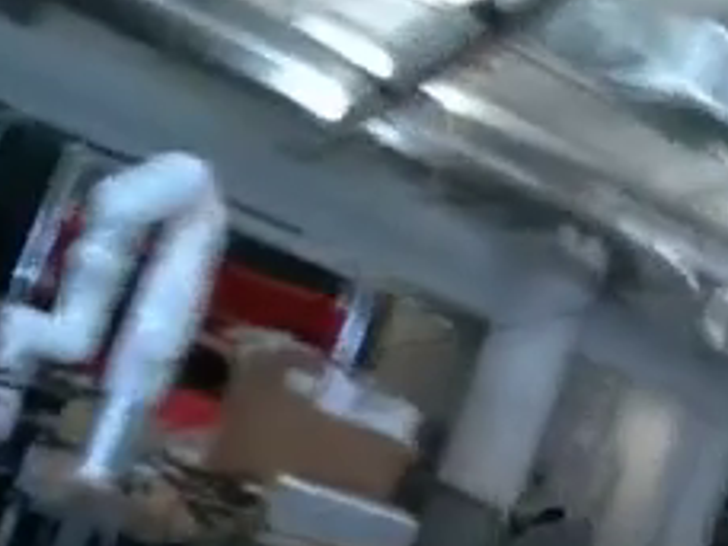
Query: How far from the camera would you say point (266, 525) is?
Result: 2.06m
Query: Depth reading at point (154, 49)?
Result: 4.27m
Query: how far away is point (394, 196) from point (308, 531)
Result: 2.52m
